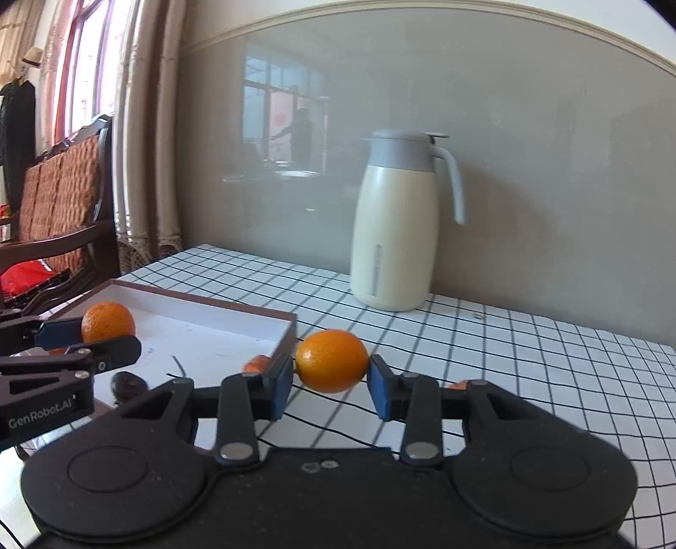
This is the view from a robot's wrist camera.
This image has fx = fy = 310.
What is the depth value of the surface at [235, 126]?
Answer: 25.1 inches.
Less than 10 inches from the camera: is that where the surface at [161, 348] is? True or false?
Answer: False.
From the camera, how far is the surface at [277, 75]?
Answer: 21.8 inches.
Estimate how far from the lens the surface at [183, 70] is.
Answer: 25.3 inches.
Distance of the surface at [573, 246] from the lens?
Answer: 16.7 inches.
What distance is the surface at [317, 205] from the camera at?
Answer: 24.2 inches.
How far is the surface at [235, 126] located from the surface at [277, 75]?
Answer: 6.1 inches.
